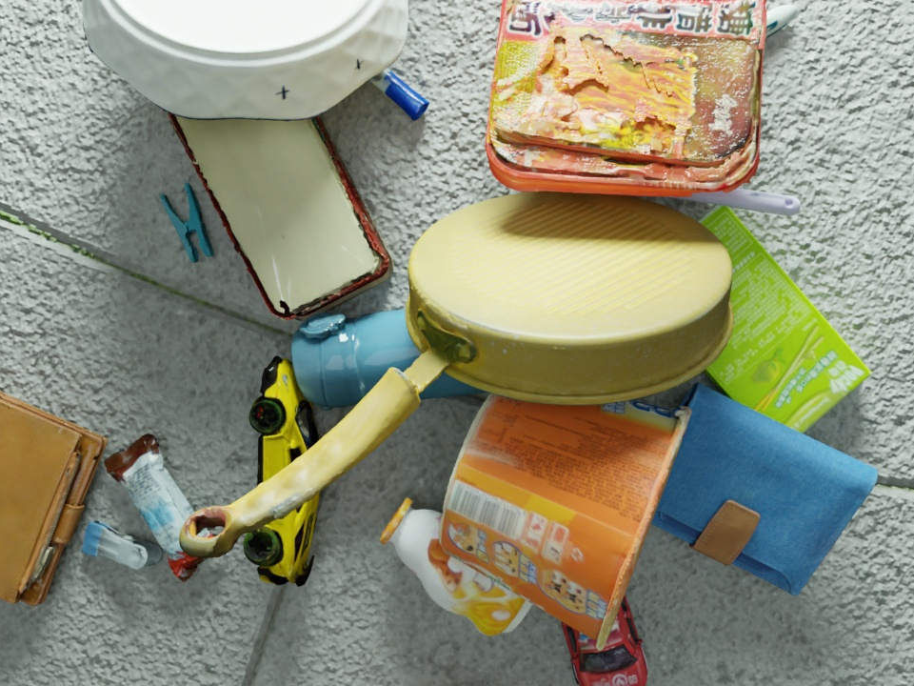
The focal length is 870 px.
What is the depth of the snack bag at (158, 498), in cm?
61.9
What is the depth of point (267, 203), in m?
0.545
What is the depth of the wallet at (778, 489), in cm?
58.8
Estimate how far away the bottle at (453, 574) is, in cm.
59.5
